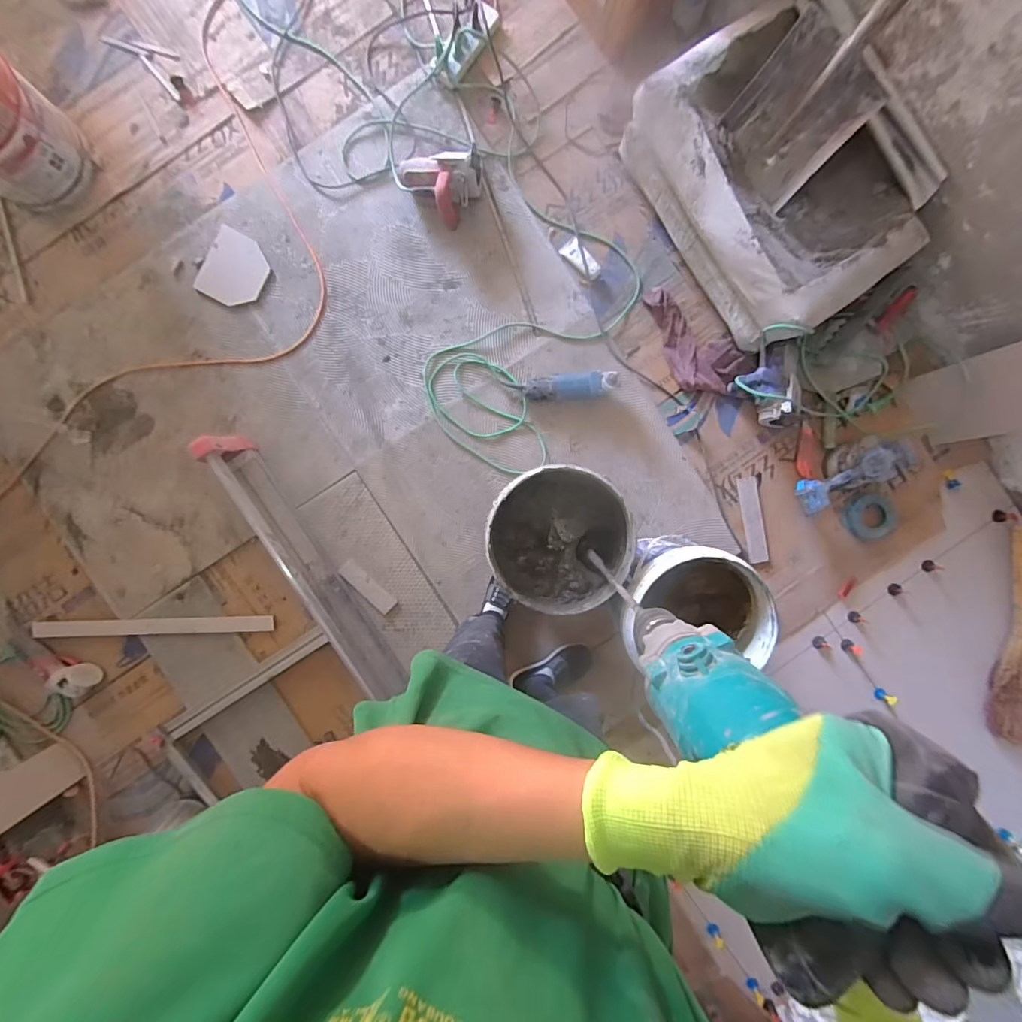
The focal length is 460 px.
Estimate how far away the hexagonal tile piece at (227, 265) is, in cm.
122.2
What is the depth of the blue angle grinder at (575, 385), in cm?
123.5
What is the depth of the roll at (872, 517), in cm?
127.8
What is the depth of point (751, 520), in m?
1.30
